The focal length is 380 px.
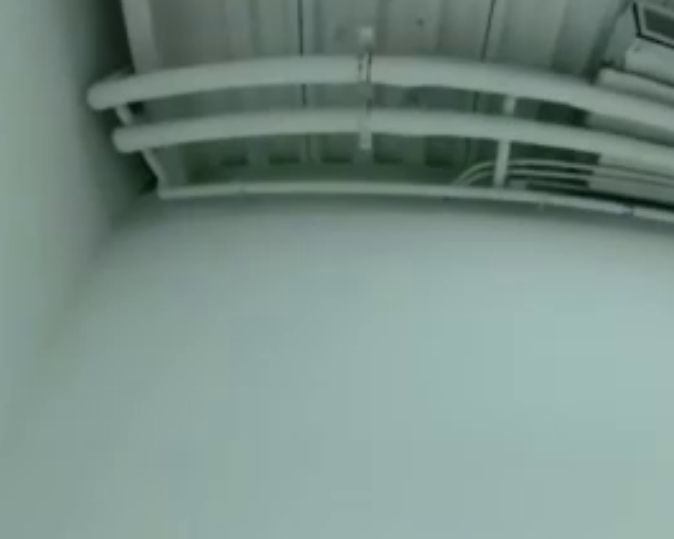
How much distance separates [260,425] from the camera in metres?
0.858

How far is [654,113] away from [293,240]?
140.6cm

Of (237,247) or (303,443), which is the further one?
(237,247)

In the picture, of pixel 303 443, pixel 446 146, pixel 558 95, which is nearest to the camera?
pixel 303 443

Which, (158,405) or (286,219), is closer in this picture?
(158,405)

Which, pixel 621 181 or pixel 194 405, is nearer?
pixel 194 405

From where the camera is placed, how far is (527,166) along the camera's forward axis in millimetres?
1415

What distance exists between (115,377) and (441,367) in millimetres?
870

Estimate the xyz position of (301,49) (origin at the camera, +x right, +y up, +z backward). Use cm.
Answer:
(-16.9, 85.4, -150.6)

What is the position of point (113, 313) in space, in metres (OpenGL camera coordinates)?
(-0.698, -0.112, -1.192)

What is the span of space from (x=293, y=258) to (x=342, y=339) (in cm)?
38.4

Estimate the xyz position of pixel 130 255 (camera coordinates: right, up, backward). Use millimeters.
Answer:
(-736, 68, -1406)

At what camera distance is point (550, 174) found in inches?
55.69

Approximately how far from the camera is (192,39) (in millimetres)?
1501

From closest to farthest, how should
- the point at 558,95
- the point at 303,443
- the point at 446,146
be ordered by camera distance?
1. the point at 303,443
2. the point at 558,95
3. the point at 446,146

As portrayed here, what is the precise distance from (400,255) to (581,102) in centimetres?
84.3

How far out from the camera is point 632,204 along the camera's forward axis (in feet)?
4.426

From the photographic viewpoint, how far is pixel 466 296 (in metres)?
1.126

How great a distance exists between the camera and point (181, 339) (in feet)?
3.558

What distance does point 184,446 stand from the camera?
2.742 feet

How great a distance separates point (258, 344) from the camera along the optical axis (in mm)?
1047

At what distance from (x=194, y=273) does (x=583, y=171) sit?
1.503m

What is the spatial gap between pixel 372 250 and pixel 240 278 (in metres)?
0.432
